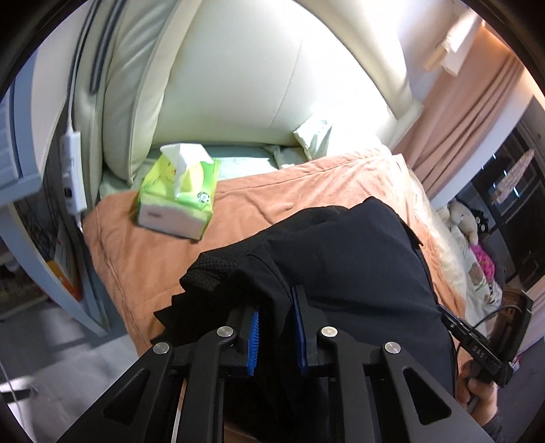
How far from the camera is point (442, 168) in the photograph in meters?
1.050

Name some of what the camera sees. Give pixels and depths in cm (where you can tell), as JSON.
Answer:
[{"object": "black pants", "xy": [358, 258]}, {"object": "green tissue pack", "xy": [179, 194], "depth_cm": 21.4}]

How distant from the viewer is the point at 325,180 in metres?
0.435

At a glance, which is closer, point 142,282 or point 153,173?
point 142,282

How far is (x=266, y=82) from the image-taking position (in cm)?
30.8

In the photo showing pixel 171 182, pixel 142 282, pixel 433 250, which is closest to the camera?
pixel 142 282

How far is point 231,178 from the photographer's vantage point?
0.376m

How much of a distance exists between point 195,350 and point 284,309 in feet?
0.158

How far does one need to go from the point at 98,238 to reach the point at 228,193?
0.226 meters

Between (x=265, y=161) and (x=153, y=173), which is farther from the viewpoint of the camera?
(x=265, y=161)

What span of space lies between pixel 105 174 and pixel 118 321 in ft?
1.343

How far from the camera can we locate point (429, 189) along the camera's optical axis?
3.865ft

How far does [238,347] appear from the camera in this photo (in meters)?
0.071

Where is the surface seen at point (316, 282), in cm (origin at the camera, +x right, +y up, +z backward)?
(2.6, -2.8, -12.3)

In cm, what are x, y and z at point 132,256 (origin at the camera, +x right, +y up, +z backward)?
(-15.6, -2.2, -19.2)

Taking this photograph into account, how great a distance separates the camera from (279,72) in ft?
0.992

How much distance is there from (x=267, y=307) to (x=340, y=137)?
489 mm

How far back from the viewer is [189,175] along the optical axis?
0.219 metres
